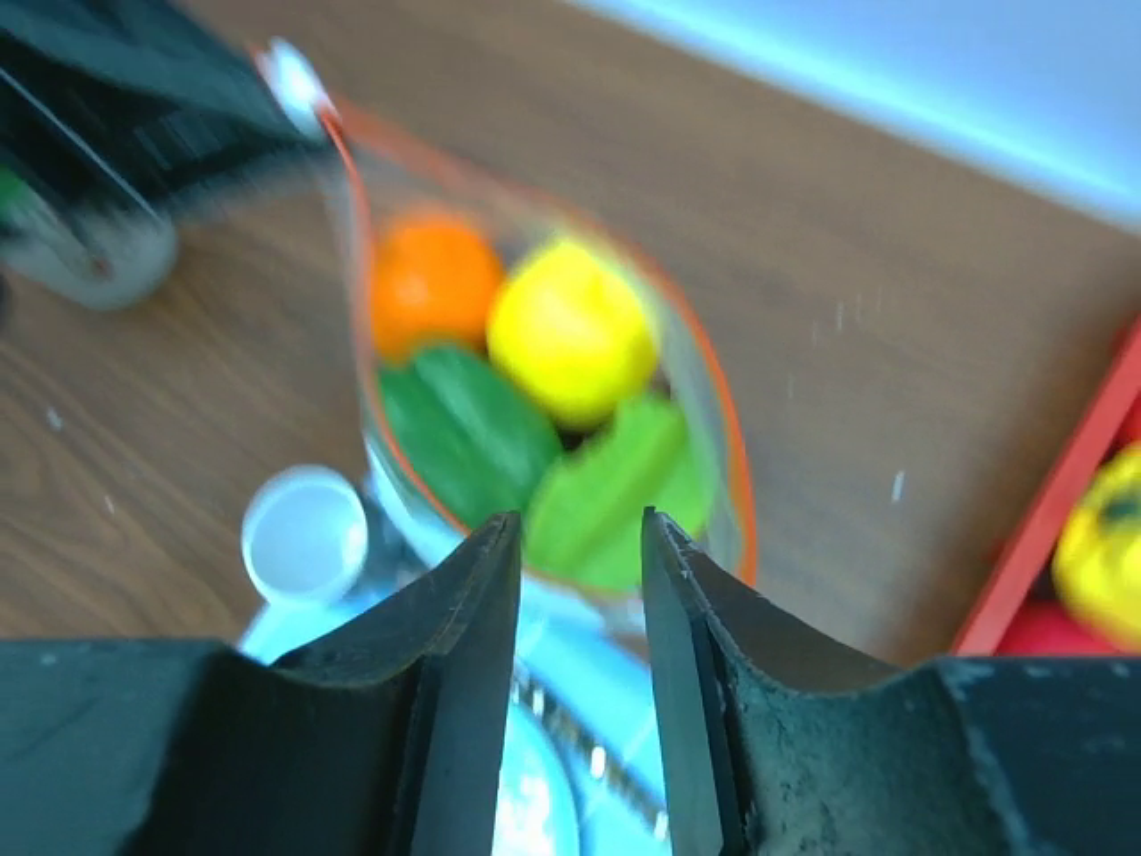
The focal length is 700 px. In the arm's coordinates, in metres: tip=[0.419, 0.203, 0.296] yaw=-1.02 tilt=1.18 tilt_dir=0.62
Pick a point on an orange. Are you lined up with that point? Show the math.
Orange: pixel (437, 268)
Going straight down, the gripper lands at: (626, 578)
Gap right in the image ≈ -0.084 m
Gap up in the image ≈ 0.138 m
Image right, in the arm's axes = (cos(yaw), sin(yaw)) = (cos(-1.02), sin(-1.02)) = (0.523, -0.852)
Image up, in the arm's axes = (-sin(yaw), cos(yaw)) = (0.852, 0.523)
Move = gap right × image right + gap up × image up = -0.084 × (0.523, -0.852) + 0.138 × (0.852, 0.523) = (0.074, 0.144) m
Target = tip + move = (0.419, 0.203) + (0.074, 0.144) = (0.493, 0.347) m
Distance to move = √(0.074² + 0.144²) = 0.162 m
Lined up (within 0.02 m)? 0.162 ≥ 0.02, so no
